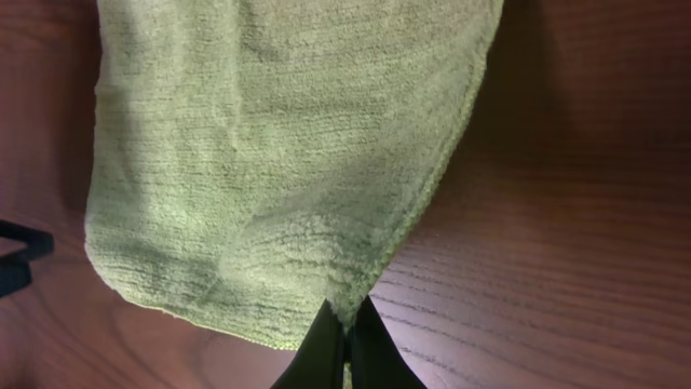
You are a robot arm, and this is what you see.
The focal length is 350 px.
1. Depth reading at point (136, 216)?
About 24.5 centimeters
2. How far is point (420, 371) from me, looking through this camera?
About 16.7 centimeters
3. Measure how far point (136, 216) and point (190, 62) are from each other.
About 11.4 centimeters
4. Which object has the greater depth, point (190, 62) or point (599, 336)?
Point (190, 62)
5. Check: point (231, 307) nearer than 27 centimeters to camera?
Yes
